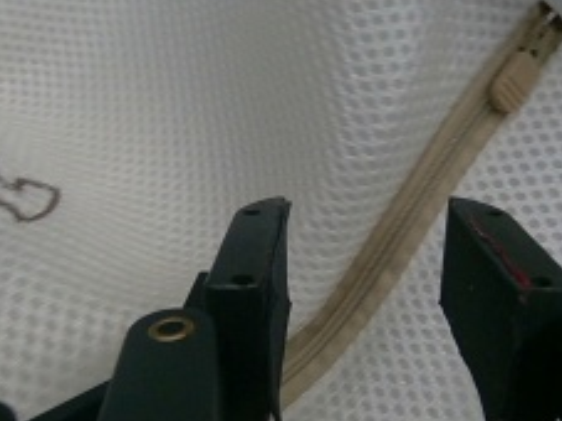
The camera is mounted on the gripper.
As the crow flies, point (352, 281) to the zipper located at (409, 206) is 2.7 centimeters.
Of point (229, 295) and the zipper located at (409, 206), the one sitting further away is the zipper located at (409, 206).
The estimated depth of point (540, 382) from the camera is 7.5 centimeters.
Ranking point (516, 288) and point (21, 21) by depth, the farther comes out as point (21, 21).
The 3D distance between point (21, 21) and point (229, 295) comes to 17.8 centimeters.
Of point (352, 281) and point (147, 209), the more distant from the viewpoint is point (147, 209).
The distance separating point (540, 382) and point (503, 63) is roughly 10.1 centimeters.
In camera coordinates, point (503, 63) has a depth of 14.7 centimeters.
